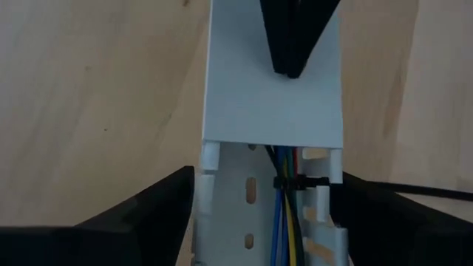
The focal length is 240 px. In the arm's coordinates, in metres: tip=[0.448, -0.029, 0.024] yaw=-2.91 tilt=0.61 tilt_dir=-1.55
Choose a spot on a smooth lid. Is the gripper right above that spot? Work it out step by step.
Smooth lid: at (252, 96)
Spot straight below the gripper: (260, 177)
Gap right in the picture ≈ -0.010 m
Gap up in the picture ≈ 0.024 m
Picture right, in the arm's axes = (cos(yaw), sin(yaw)) = (cos(-2.91), sin(-2.91)) = (-0.973, -0.230)
Picture up, in the arm's axes = (-sin(yaw), cos(yaw)) = (0.230, -0.973)
Move = gap right × picture right + gap up × picture up = -0.010 × (-0.973, -0.230) + 0.024 × (0.230, -0.973) = (0.015, -0.021) m
Goal = tip + move = (0.448, -0.029) + (0.015, -0.021) = (0.463, -0.050) m
Distance to move = √(0.015² + (-0.021)²) = 0.026 m
Lined up (within 0.02 m)? 0.026 ≥ 0.02, so no
